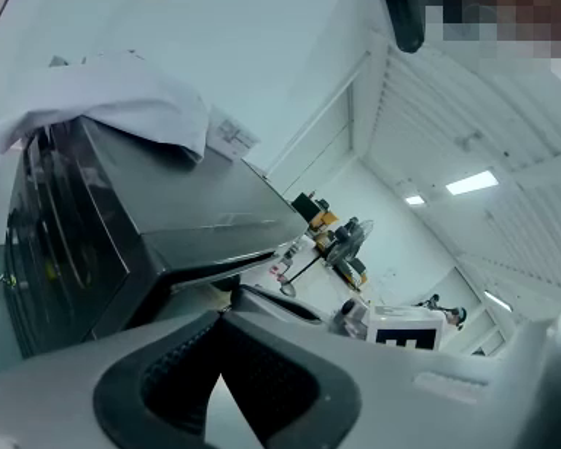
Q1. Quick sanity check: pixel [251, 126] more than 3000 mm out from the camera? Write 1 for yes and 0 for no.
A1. 0

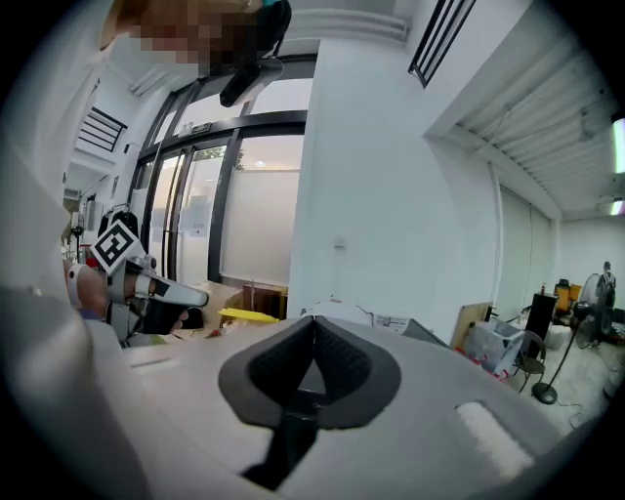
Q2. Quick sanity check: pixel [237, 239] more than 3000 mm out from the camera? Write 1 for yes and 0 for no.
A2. 0

